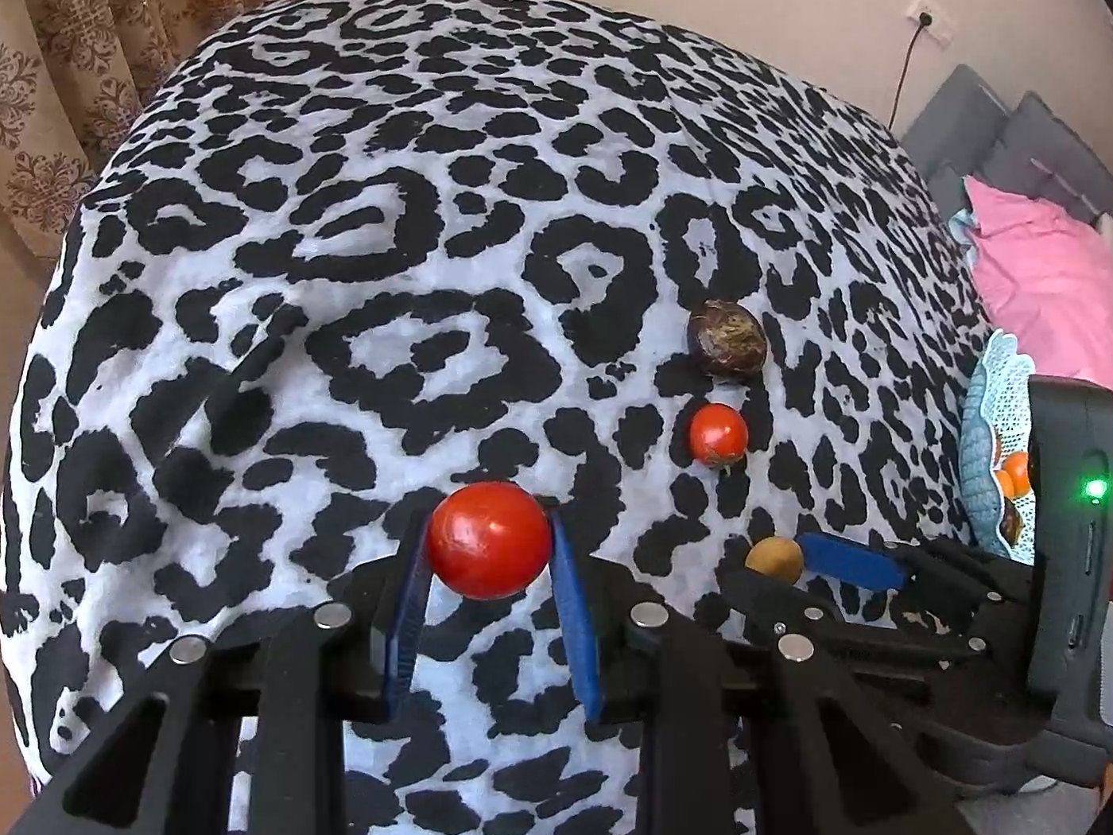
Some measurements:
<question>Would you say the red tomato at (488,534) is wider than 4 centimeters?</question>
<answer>no</answer>
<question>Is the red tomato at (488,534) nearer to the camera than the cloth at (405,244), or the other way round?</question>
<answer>red tomato</answer>
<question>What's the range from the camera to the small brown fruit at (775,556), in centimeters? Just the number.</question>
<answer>17.6</answer>
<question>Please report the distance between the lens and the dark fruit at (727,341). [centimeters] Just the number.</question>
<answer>20.6</answer>
